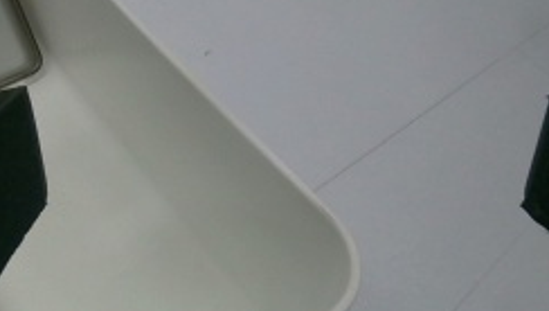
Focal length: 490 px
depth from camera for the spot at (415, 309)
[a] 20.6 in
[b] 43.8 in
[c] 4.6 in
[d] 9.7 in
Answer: d
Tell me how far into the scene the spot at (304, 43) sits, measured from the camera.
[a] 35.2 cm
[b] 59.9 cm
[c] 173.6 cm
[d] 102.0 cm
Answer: a
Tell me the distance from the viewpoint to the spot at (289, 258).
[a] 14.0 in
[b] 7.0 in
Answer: b
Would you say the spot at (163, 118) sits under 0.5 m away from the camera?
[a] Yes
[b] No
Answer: a
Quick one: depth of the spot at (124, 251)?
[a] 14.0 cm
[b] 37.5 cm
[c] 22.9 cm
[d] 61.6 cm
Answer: c
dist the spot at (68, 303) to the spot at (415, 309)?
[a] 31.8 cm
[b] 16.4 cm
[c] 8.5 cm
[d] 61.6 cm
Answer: b
